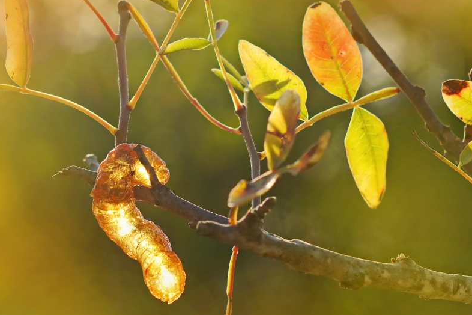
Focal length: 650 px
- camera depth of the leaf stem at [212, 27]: 0.198m
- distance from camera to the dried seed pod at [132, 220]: 0.191m
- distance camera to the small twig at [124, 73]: 0.198m
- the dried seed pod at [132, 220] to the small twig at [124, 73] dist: 0.044m
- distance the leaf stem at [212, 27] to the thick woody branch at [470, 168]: 0.096m
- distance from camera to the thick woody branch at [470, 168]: 0.219m
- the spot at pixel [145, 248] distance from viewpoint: 0.190m
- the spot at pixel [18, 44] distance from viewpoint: 0.194m
